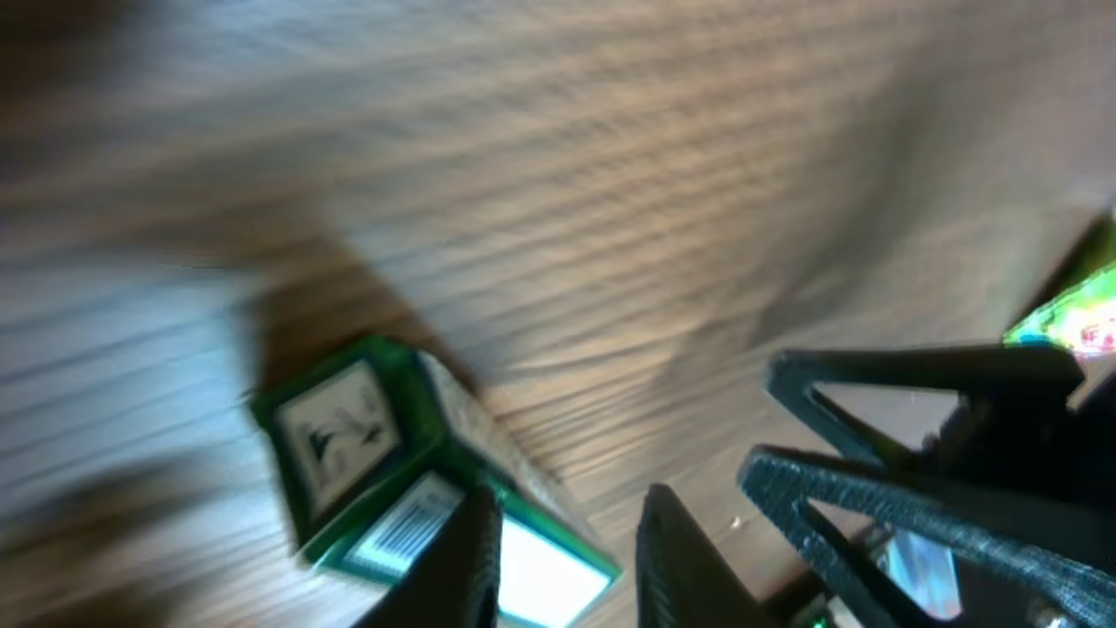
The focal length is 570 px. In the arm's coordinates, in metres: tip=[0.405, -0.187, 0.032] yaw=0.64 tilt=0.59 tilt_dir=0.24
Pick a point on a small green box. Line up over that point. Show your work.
Small green box: at (386, 436)
Spot straight below the gripper: (491, 422)
Offset right in the image ≈ -0.021 m
Offset up in the image ≈ 0.014 m (measured parallel to the ground, though from here the point appears below the landing spot)
Image right, in the arm's axes = (cos(yaw), sin(yaw)) = (cos(0.64), sin(0.64)) = (0.802, 0.597)
Image up, in the arm's axes = (-sin(yaw), cos(yaw)) = (-0.597, 0.802)
Move = offset right × image right + offset up × image up = -0.021 × (0.802, 0.597) + 0.014 × (-0.597, 0.802) = (-0.025, -0.001) m
New position = tip + move = (0.405, -0.187) + (-0.025, -0.001) = (0.380, -0.188) m
Distance to move = √((-0.025)² + (-0.001)²) = 0.025 m
Lined up already (within 0.02 m)? 0.025 ≥ 0.02, so no
